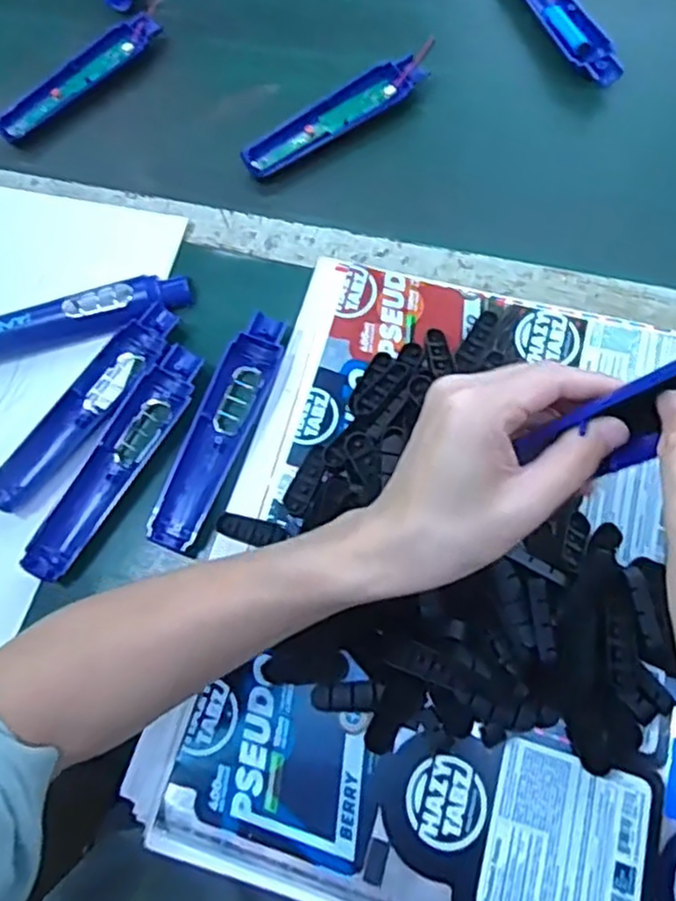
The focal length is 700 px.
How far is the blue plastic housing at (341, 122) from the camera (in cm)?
59.4
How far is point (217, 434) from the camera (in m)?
0.47
